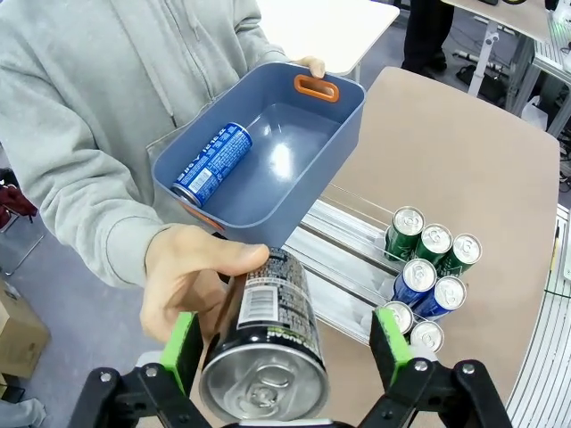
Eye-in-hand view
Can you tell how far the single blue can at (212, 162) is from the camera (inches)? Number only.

17

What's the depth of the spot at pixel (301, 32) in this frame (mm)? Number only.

1054

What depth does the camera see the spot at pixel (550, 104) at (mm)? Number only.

1537

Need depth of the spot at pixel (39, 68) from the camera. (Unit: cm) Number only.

27

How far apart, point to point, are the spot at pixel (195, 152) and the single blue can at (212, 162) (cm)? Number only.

4

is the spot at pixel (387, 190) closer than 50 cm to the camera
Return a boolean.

false

